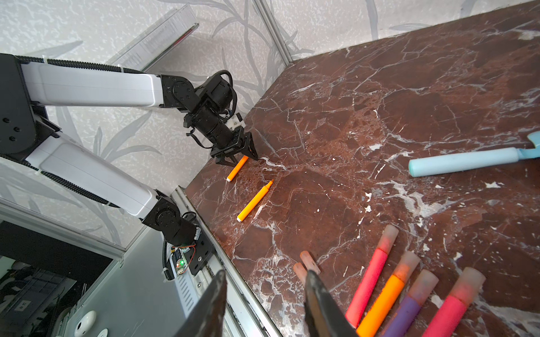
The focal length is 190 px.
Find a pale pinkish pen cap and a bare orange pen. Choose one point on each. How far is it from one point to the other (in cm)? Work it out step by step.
Pale pinkish pen cap: pixel (467, 286), depth ≈ 19.5 cm
Bare orange pen: pixel (259, 195), depth ≈ 45.1 cm
Difference in the image plane ≈ 22.5 cm
Depth difference = 45.1 − 19.5 = 25.6 cm
Total distance = √(difference in the image plane² + depth difference²) = √(22.5² + 25.6²) = 34.1 cm
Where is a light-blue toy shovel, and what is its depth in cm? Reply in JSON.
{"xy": [456, 162], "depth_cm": 25.6}
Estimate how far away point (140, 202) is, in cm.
39.0
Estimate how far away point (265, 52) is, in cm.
84.5
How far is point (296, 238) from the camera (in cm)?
34.7
